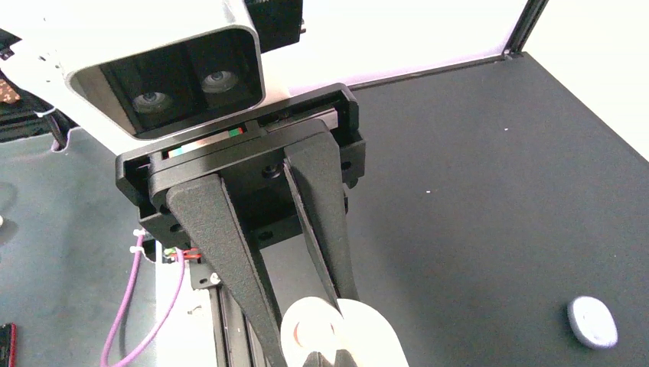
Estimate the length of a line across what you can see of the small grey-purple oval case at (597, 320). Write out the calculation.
Real span ≈ 5.3 cm
Edges: (572, 330), (612, 315)
Span in pixels = √((612 - 572)² + (330 - 315)²) = 43 px
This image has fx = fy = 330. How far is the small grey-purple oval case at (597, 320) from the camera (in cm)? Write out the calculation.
Distance = focal length × real span / span in pixels = 330 × 5.3 / 43 = 40.7 cm
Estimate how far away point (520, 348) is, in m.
0.413
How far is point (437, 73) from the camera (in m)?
0.732
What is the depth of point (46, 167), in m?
0.586
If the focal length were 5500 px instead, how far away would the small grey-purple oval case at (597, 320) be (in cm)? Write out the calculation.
Distance = focal length × real span / span in pixels = 5500 × 5.3 / 43 = 677.9 cm
